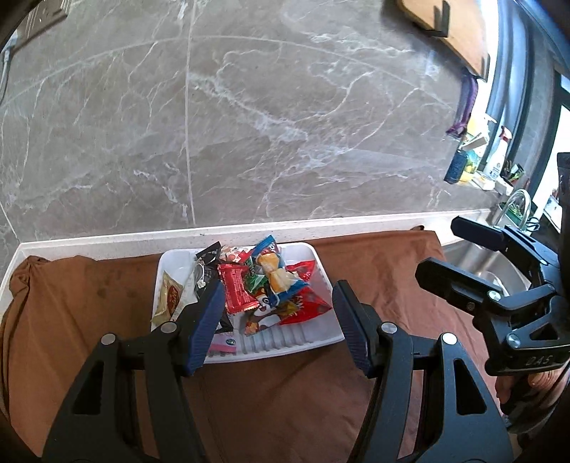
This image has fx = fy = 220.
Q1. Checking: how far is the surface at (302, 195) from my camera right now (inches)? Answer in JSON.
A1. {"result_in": 14.7}

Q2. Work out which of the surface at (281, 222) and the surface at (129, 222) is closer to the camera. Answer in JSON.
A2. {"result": "surface at (129, 222)"}

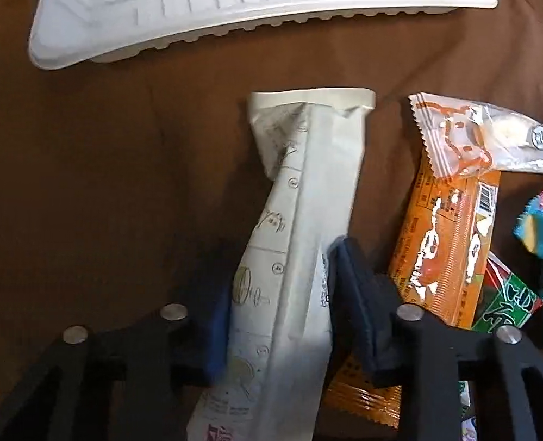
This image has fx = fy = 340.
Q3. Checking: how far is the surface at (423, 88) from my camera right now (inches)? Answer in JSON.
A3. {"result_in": 5.2}

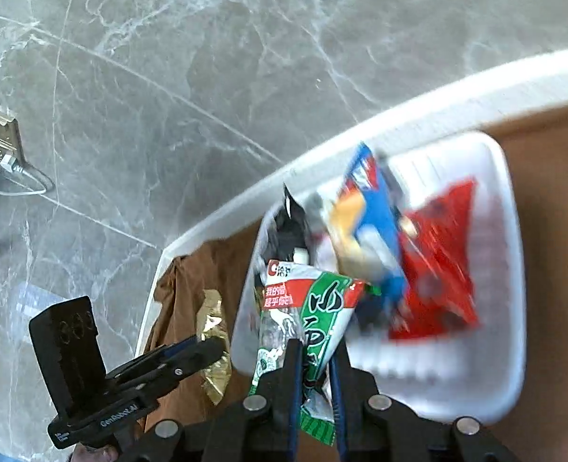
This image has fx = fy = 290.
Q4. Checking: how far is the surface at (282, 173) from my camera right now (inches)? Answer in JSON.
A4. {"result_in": 12.5}

